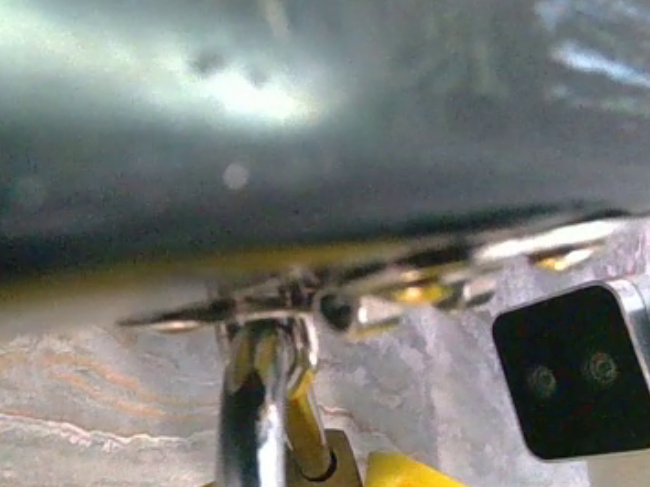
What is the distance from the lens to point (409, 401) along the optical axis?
7.97 inches

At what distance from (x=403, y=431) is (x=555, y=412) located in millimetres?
40

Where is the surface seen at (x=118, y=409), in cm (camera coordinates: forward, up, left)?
(12.6, -2.9, 3.7)

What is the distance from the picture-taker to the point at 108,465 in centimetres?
12.2

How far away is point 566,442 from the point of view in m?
0.187

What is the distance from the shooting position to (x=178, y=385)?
138 mm

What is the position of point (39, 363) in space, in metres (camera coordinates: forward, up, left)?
(0.115, -0.019, 0.046)

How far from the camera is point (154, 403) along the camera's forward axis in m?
0.133

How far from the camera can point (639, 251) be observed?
43.6cm

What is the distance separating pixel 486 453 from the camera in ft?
0.767

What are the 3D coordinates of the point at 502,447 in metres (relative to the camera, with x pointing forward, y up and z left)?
(0.244, -0.069, -0.059)

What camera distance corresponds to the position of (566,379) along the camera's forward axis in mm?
186

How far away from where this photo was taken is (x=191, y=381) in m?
0.140
